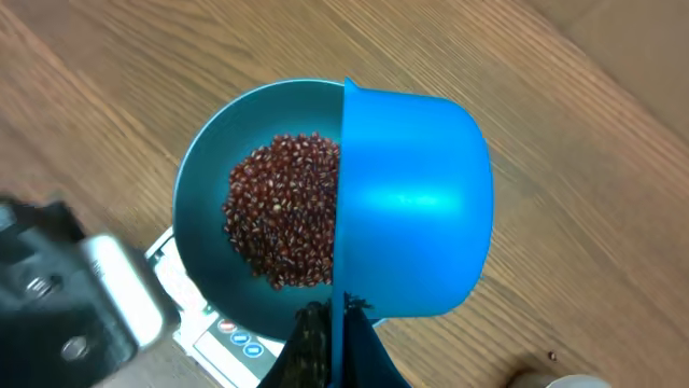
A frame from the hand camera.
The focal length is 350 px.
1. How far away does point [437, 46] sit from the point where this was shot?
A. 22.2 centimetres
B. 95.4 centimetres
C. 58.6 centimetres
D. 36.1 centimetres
D
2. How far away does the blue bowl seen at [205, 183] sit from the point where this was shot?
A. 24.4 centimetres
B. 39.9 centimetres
A
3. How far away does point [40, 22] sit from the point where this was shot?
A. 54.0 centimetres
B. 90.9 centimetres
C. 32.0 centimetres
C
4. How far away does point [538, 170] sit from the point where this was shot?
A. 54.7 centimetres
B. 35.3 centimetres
B
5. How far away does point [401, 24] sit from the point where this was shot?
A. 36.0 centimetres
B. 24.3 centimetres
A
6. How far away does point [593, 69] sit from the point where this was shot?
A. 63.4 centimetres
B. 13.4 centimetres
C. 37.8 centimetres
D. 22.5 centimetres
C
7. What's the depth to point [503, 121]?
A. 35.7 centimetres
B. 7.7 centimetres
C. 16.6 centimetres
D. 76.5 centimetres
A
